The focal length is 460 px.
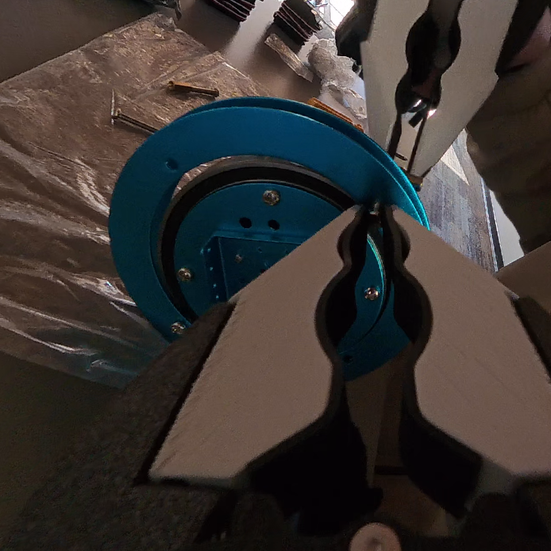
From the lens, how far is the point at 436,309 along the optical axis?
3.44 inches

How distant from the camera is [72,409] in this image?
0.18 m

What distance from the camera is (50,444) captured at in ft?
0.55

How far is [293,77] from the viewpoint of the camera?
1.556 feet

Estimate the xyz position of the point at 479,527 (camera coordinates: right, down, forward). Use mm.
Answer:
(25, 31, 54)

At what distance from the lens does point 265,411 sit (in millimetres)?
75

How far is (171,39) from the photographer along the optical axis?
14.72 inches

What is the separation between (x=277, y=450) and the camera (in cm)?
6.9

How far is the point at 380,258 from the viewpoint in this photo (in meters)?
0.15

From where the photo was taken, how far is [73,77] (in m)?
0.28
